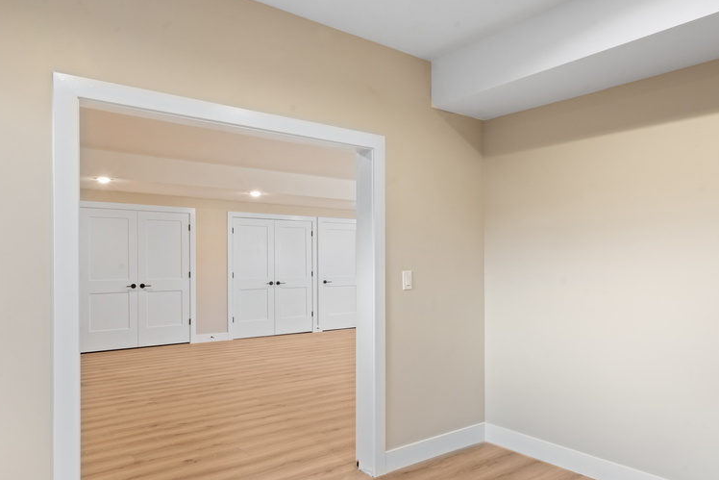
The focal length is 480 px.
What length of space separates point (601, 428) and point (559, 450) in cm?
33

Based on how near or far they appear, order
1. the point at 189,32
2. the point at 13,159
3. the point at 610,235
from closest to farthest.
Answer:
the point at 13,159 < the point at 189,32 < the point at 610,235

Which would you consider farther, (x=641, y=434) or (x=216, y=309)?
(x=216, y=309)

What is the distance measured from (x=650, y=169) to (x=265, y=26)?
226 cm

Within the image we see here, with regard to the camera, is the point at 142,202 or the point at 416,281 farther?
the point at 142,202

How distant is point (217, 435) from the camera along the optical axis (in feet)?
11.7

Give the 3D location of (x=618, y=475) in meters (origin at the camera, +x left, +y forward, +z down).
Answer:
(-1.51, 2.80, 1.38)

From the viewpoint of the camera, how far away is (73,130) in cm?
199

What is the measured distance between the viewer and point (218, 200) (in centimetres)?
788

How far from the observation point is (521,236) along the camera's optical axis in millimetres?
3434

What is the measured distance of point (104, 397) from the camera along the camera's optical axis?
4503mm

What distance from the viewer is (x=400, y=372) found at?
3067 millimetres

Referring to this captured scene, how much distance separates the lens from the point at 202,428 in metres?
3.72

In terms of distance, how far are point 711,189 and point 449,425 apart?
6.84 ft

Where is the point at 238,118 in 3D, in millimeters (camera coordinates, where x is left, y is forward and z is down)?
(613, 2460, -606)

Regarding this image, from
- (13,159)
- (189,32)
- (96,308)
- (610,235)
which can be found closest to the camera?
(13,159)

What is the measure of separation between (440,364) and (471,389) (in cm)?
40

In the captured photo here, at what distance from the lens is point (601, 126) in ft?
9.93

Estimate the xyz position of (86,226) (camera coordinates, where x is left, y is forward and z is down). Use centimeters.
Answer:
(387, 672, -18)

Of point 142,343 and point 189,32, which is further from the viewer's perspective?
point 142,343

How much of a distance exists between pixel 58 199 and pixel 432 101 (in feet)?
7.72

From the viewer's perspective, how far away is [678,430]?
2.60 meters

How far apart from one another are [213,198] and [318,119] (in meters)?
5.45
